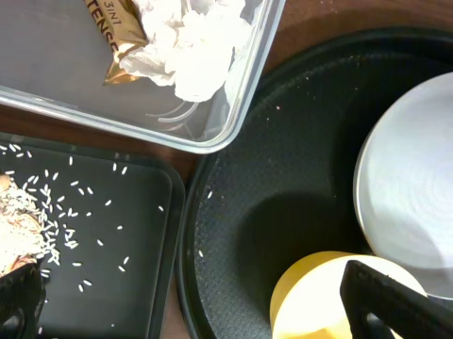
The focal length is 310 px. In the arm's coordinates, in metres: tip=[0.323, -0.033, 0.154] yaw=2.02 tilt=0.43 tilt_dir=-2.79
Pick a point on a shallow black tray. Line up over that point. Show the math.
Shallow black tray: pixel (275, 216)
Spot straight below the gripper: (185, 206)
Error right in the image ~ 0.077 m
Error up in the image ~ -0.009 m
Image right, in the arm's axes = (cos(yaw), sin(yaw)) = (cos(2.02), sin(2.02)) = (-0.434, 0.901)
Image up, in the arm's axes = (-sin(yaw), cos(yaw)) = (-0.901, -0.434)
Move = error right * image right + error up * image up = 0.077 * (-0.434, 0.901) + (-0.009) * (-0.901, -0.434) = (-0.025, 0.073) m
Goal = tip + move = (0.323, -0.033) + (-0.025, 0.073) = (0.298, 0.040) m
Length of the move = sqrt((-0.025)**2 + 0.073**2) = 0.077 m
Lined up already (within 0.02 m)? 0.077 >= 0.02, so no
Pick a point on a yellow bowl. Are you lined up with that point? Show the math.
Yellow bowl: pixel (309, 316)
Spot straight below the gripper: (185, 206)
Error right in the image ~ 0.104 m
Error up in the image ~ -0.093 m
Image right, in the arm's axes = (cos(yaw), sin(yaw)) = (cos(2.02), sin(2.02)) = (-0.434, 0.901)
Image up, in the arm's axes = (-sin(yaw), cos(yaw)) = (-0.901, -0.434)
Move = error right * image right + error up * image up = 0.104 * (-0.434, 0.901) + (-0.093) * (-0.901, -0.434) = (0.039, 0.134) m
Goal = tip + move = (0.323, -0.033) + (0.039, 0.134) = (0.362, 0.101) m
Length of the move = sqrt(0.039**2 + 0.134**2) = 0.140 m
Lined up (within 0.02 m)? 0.140 >= 0.02, so no
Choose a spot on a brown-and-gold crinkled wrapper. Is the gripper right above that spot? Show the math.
Brown-and-gold crinkled wrapper: pixel (120, 27)
Spot straight below the gripper: (185, 206)
Error right in the image ~ -0.047 m
Error up in the image ~ 0.131 m
Image right, in the arm's axes = (cos(yaw), sin(yaw)) = (cos(2.02), sin(2.02)) = (-0.434, 0.901)
Image up, in the arm's axes = (-sin(yaw), cos(yaw)) = (-0.901, -0.434)
Move = error right * image right + error up * image up = -0.047 * (-0.434, 0.901) + 0.131 * (-0.901, -0.434) = (-0.098, -0.099) m
Goal = tip + move = (0.323, -0.033) + (-0.098, -0.099) = (0.225, -0.132) m
Length of the move = sqrt((-0.098)**2 + (-0.099)**2) = 0.139 m
Lined up (within 0.02 m)? 0.139 >= 0.02, so no
